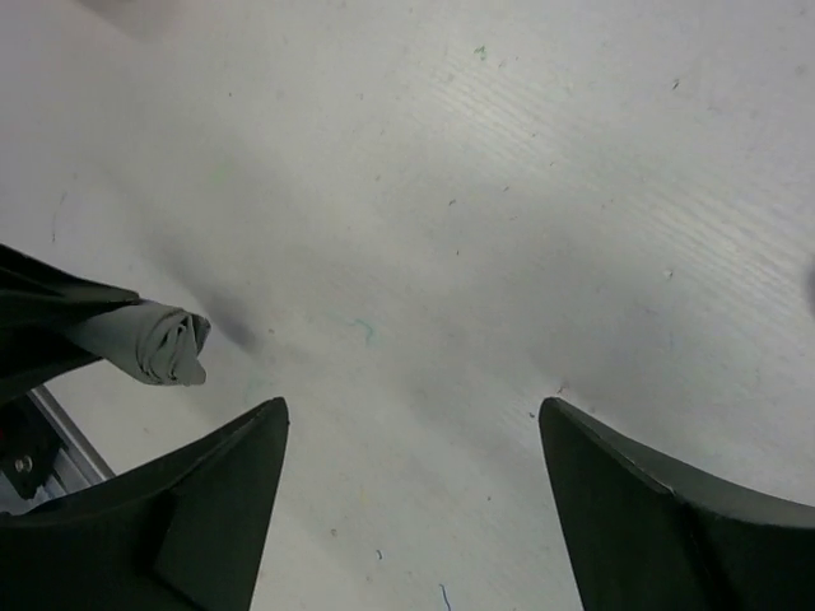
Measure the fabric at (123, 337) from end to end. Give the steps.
Actual size ≈ 6.0 cm
Endpoints: (70, 327), (198, 352)
Apparent size = √((198 - 70)² + (352 - 327)²) = 130 px
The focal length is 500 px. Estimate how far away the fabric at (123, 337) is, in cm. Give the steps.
Depth = focal length × actual size / apparent size = 500 × 6.0 / 130 = 23.1 cm
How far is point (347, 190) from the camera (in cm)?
26.5
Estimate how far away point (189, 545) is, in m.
0.090
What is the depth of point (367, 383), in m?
0.269
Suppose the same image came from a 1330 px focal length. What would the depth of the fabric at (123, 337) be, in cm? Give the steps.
Depth = focal length × actual size / apparent size = 1330 × 6.0 / 130 = 61.4 cm
